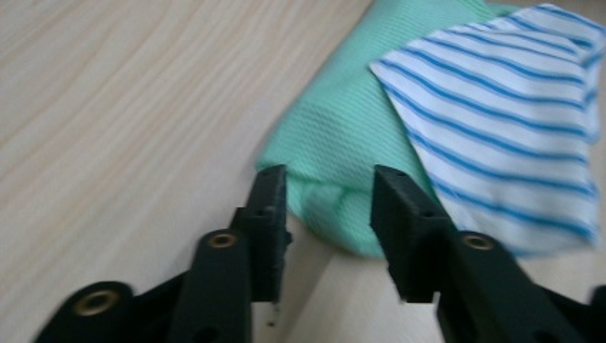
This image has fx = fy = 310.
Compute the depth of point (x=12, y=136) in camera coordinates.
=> I'd estimate 14.3 cm.
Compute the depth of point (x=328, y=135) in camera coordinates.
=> I'd estimate 12.1 cm.
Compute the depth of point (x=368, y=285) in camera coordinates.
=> I'd estimate 12.9 cm.
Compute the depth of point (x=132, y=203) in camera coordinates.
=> I'd estimate 13.5 cm.
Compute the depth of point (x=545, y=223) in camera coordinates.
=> I'd estimate 13.0 cm.
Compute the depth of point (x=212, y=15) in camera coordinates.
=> I'd estimate 18.2 cm.
